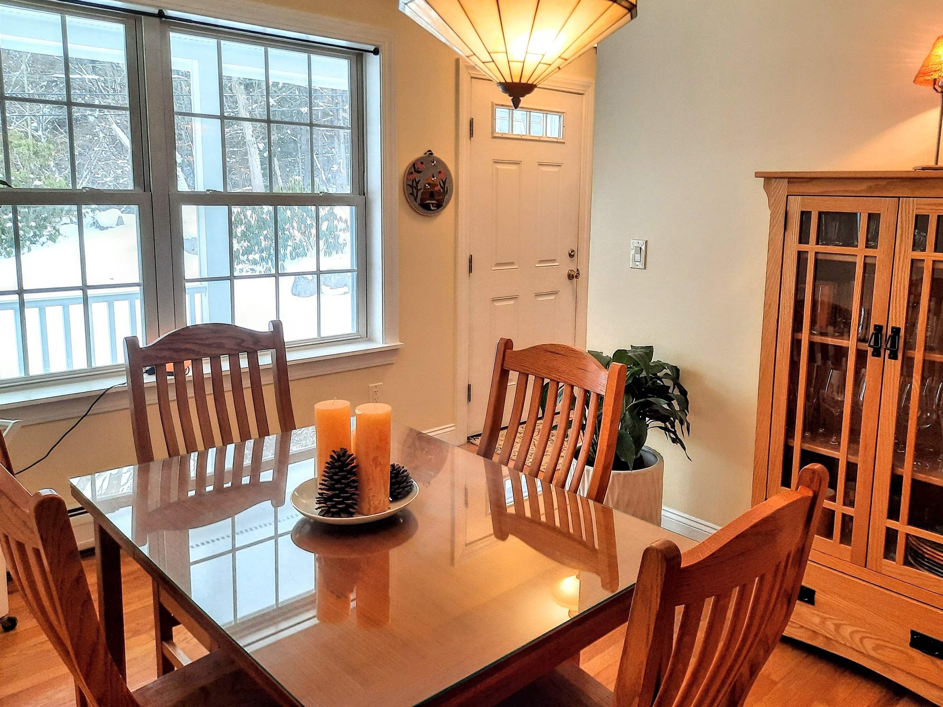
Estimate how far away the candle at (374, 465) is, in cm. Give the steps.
Endpoints: (372, 403), (370, 515)
Real size: about 23.9 cm
Size in pixels = sqrt((372 - 370)^2 + (515 - 403)^2) = 112 px
Focal length: about 760 px
Depth = focal length * real size / size in pixels = 760 * 23.9 / 112 = 162.2 cm
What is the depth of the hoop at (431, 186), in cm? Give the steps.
Endpoints: (428, 150), (428, 215)
Real size: about 34.1 cm
Size in pixels = 215 - 150 = 65 px
Depth = focal length * real size / size in pixels = 760 * 34.1 / 65 = 398.7 cm
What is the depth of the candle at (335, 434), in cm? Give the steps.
Endpoints: (318, 402), (321, 478)
Real size: about 16.5 cm
Size in pixels = sqrt((321 - 318)^2 + (478 - 402)^2) = 76 px
Depth = focal length * real size / size in pixels = 760 * 16.5 / 76 = 165.0 cm
